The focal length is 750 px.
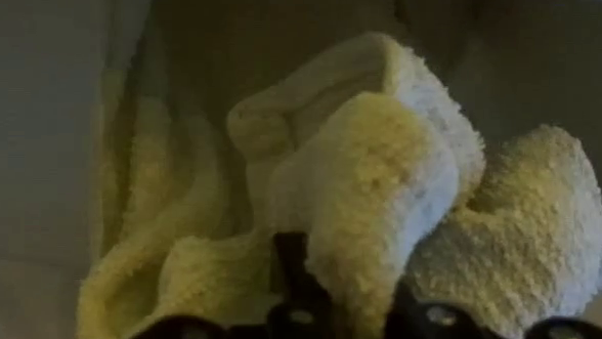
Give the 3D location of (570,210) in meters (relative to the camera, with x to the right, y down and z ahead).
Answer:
(0.056, 0.009, 0.170)

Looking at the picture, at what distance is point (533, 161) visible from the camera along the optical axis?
17.6cm

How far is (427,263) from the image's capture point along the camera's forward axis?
0.519ft

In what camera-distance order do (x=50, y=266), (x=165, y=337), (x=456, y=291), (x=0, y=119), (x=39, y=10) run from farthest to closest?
(x=50, y=266) > (x=0, y=119) > (x=39, y=10) > (x=456, y=291) > (x=165, y=337)

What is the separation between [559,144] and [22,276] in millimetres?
342

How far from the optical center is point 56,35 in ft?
1.13

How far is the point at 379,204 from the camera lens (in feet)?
0.47

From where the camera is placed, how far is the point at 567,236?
0.17 m

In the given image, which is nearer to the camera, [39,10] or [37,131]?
[39,10]

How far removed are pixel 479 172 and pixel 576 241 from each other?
2.4 cm

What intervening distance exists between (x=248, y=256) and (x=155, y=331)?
48mm

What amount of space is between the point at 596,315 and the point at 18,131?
34.2cm

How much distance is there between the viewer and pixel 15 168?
0.39m

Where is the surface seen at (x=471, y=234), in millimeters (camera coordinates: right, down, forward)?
(34, 13, 161)

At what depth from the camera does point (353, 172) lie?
14.7cm

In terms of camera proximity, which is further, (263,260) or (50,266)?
(50,266)

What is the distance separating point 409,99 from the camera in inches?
6.38

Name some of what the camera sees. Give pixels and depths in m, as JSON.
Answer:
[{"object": "pale cream terry cloth", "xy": [384, 186], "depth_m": 0.145}]
